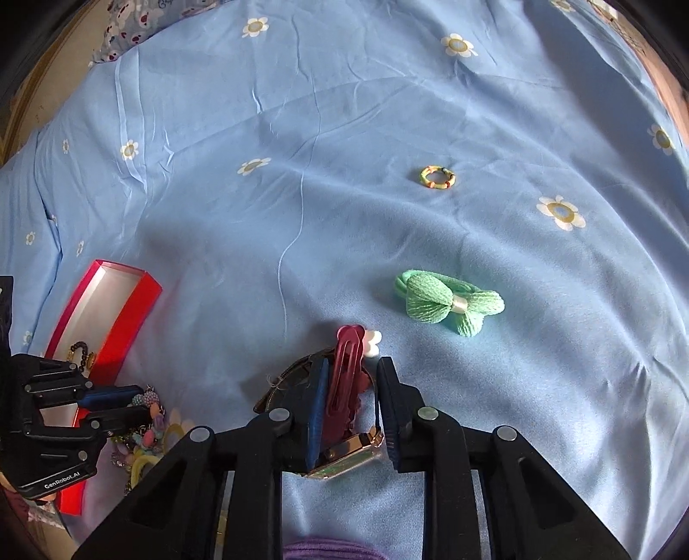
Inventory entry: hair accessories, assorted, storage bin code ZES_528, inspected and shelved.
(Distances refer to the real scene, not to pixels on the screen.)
**distance from point (381, 279) to point (363, 508)? Tell me briefly.**
About 0.116 meters apart.

**Guess how far the watch located at (345, 459) is from the lens. Tell me briefly.**
Maybe 0.089 meters.

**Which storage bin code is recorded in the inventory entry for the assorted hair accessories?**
The recorded storage bin code is ZES_528.

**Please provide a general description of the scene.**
Black gripper jaws extend over a floral cloth on which several small accessories are scattered, including a bow and a ring-shaped item. A dark red clip-like object is positioned between the central jaws. An open box and a cluster of colourful beaded items lie at the left, beside another black gripper.

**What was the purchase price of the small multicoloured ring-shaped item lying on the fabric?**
The photo cannot show its price.

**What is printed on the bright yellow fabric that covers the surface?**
The fabric is in fact light blue rather than yellow, and it is printed with white daisy-like flowers.

**Find the depth of the bow located at (448, 307). Tell me briefly.**
The camera is 0.106 meters from the bow located at (448, 307).

**Length of the straight line joining the bow located at (448, 307) and the watch located at (345, 459)? Tell me briefly.**
approx 0.075 meters

